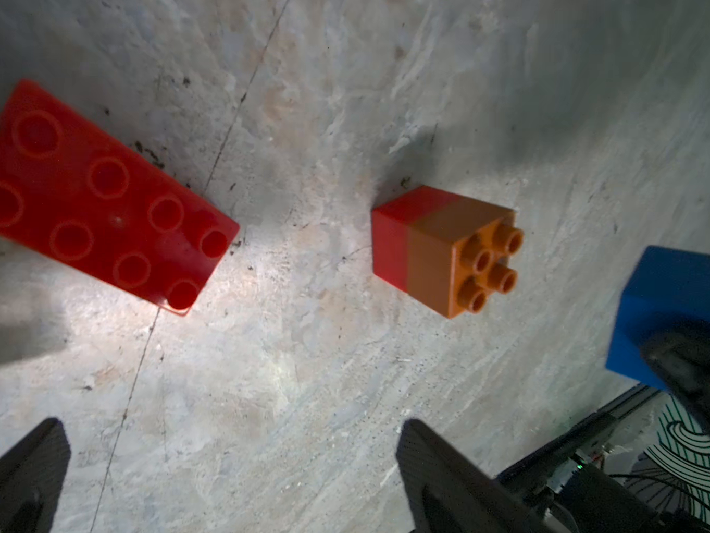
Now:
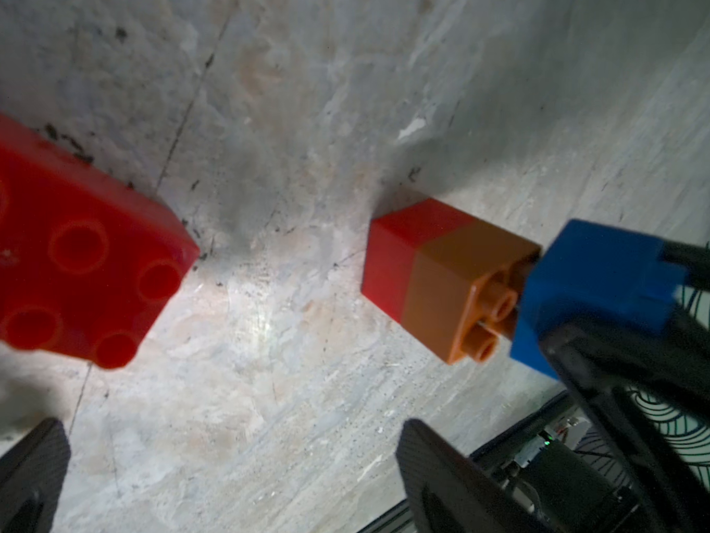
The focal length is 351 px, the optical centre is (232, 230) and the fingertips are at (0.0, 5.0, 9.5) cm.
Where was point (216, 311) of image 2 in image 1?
[248, 291]
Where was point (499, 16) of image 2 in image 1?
[462, 58]
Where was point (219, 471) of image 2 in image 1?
[250, 449]
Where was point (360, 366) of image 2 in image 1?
[373, 357]
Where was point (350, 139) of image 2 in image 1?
[349, 153]
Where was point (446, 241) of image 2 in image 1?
[433, 217]
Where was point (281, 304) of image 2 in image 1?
[300, 290]
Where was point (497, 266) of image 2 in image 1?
[474, 230]
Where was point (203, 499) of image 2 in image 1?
[236, 477]
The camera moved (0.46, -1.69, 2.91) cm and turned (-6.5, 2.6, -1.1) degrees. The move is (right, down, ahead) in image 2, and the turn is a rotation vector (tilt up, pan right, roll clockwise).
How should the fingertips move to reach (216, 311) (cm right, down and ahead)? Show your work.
Match in image 1: (248, 291)
Lens distortion: small
Without the rotation = (248, 291) rotated by (6.5, -2.6, 1.1) degrees = (231, 251)
Disparity in y = 251 − 311 = -60 px
Pixels from centre = 251 − 230 = 21 px
Depth = (focal length × move down − pixels from centre × move ahead) / disparity = (351 × (-1.69) − 21 × 2.91) / (-60) = (-593.19 − 61.11) / (-60) = -654.3 / (-60) = 10.9 cm
Right of the camera = (x − centre x) × depth / focal length = (216 − 232) × 10.9 / 351 = -0.5 cm
Down from the camera = (y − centre y) × depth / focal length = (311 − 230) × 10.9 / 351 = 2.5 cm
Offset = (right, down, depth) − fingertips = (-0.5, 2.5, 10.9) − (0.0, 5.0, 9.5) = (-0.5, -2.5, 1.4) cm
If I closed now, would that point be between the fingertips? no
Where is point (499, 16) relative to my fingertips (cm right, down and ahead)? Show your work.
Match in image 1: (462, 58)
Lens distortion: small
Without the rotation = (462, 58) rotated by (6.5, -2.6, 1.1) degrees = (457, 16)
Disparity in x = 457 − 499 = -42 px
Pixels from centre = 457 − 232 = 225 px
Depth = (focal length × move right − pixels from centre × move ahead) / disparity = (351 × 0.46 − 225 × 2.91) / (-42) = (161.46 − 654.75) / (-42) = -493.29 / (-42) = 11.7 cm
Right of the camera ≈ 8.9 cm
Down from the camera ≈ -6.7 cm
Offset = (right, down, depth) − fingertips = (8.9, -6.7, 11.7) − (0.0, 5.0, 9.5) = (8.9, -11.7, 2.2) cm
If I closed now, would that point be between the fingertips? no
